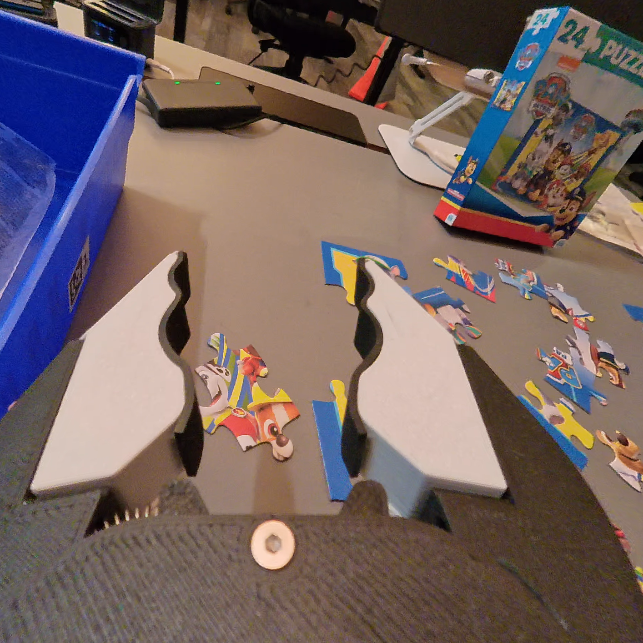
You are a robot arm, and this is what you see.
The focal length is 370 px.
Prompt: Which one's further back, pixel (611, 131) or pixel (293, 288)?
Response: Pixel (611, 131).

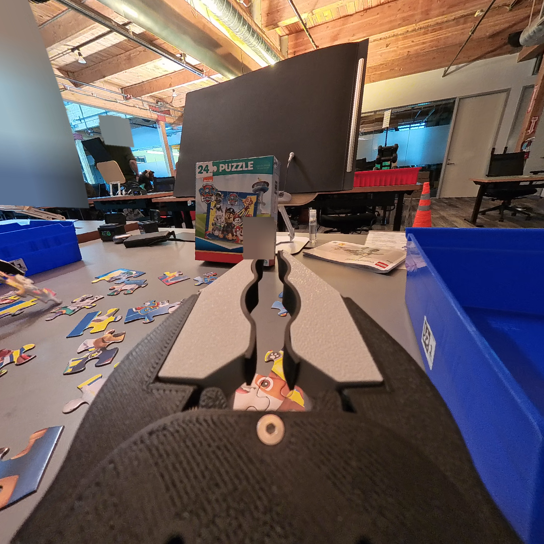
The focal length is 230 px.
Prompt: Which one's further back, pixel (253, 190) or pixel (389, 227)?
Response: Pixel (389, 227).

